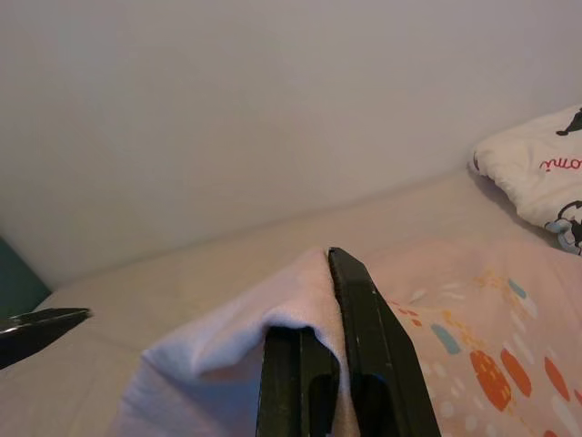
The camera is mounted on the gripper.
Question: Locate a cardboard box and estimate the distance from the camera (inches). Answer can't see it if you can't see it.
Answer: can't see it

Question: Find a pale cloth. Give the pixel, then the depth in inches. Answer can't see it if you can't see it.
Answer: column 228, row 360, 3.3 inches

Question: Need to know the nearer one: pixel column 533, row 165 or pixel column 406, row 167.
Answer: Pixel column 533, row 165.

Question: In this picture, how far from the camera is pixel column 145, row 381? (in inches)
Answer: 5.0 inches.

